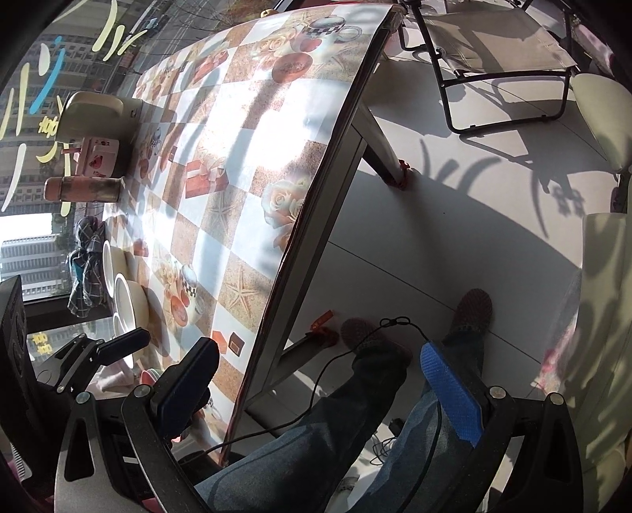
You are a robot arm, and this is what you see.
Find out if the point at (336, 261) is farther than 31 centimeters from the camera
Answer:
yes
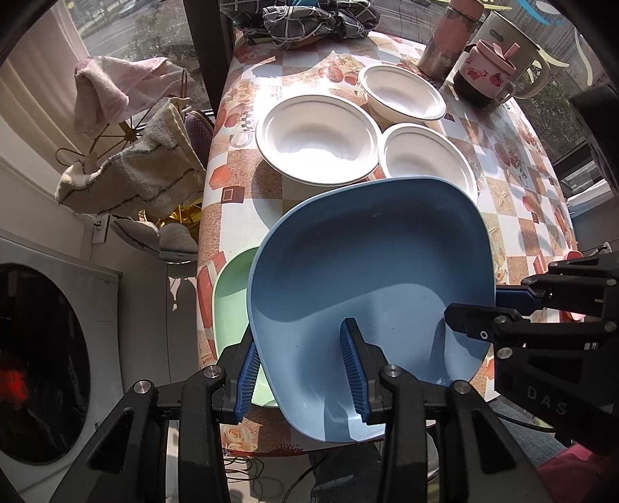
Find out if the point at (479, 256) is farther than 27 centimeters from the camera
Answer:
no
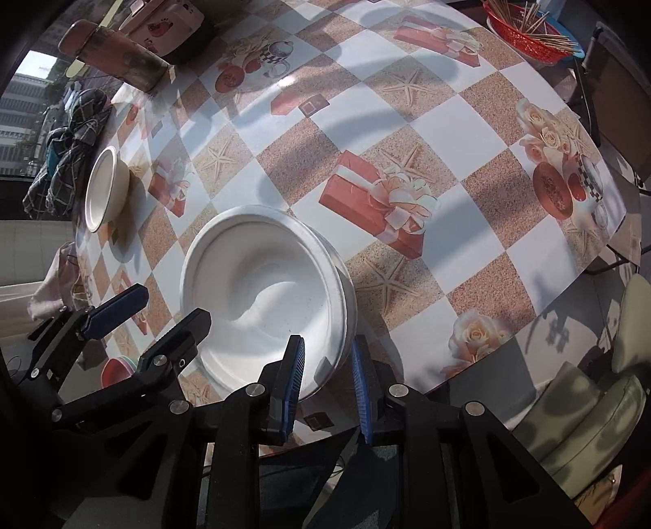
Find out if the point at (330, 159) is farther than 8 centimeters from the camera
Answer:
yes
